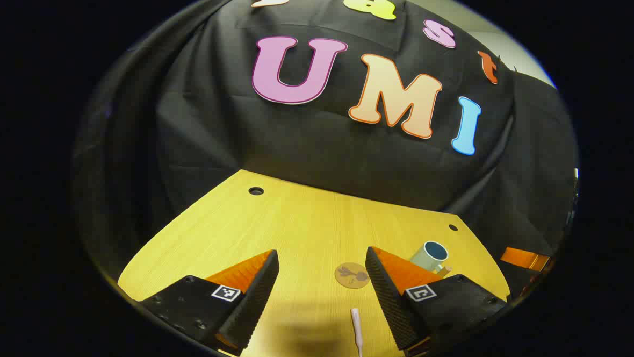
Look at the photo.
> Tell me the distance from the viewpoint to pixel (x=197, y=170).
0.590m
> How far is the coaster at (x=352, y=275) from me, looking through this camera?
0.303m
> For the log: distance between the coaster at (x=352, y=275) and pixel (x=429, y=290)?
0.298m
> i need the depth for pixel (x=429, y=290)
0.056m
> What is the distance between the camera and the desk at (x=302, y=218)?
0.462m
